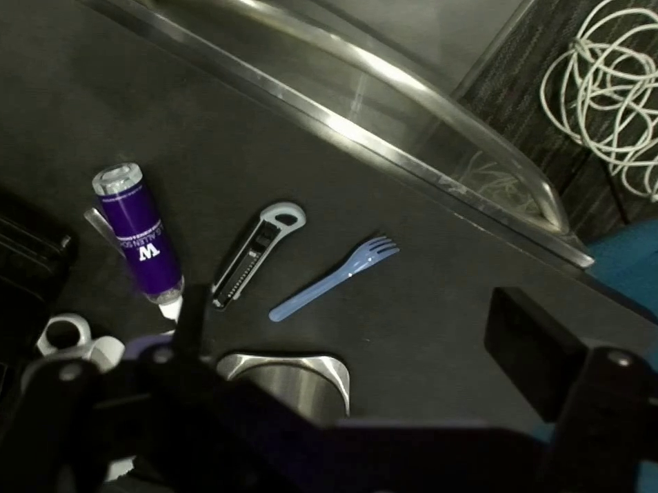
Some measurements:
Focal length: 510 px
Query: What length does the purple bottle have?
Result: The real-world length of the purple bottle comes to approximately 179 millimeters.
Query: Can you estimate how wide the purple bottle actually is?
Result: The breadth of the purple bottle is about 49 millimeters.
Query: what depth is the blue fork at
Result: Relative to the camera, the blue fork sits at a depth of 581 millimeters.
